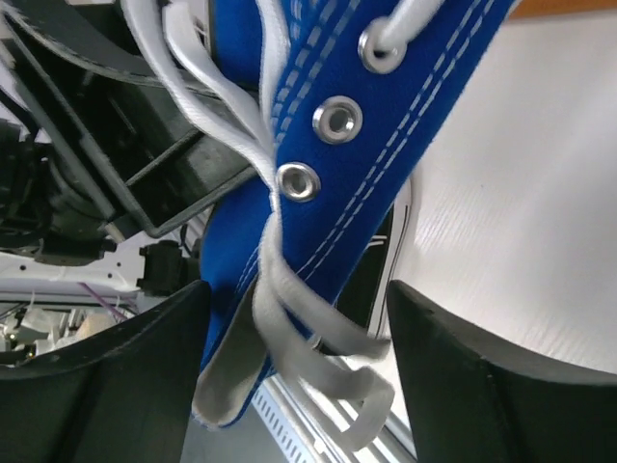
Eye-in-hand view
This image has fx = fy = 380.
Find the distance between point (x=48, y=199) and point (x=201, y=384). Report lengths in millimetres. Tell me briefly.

Around 164 mm, point to point.

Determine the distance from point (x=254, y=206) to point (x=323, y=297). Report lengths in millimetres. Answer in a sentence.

It comes to 44 mm.

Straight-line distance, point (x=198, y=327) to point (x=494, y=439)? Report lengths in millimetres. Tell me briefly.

Estimated: 86 mm.

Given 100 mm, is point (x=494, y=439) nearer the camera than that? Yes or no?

Yes

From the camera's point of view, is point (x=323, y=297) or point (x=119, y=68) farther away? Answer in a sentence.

Point (x=119, y=68) is more distant.

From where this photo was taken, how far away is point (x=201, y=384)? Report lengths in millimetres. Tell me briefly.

120 mm, roughly.

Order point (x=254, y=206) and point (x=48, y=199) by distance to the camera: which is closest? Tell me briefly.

Point (x=254, y=206), it seems.

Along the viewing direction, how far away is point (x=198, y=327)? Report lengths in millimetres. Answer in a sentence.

It's roughly 118 mm from the lens.

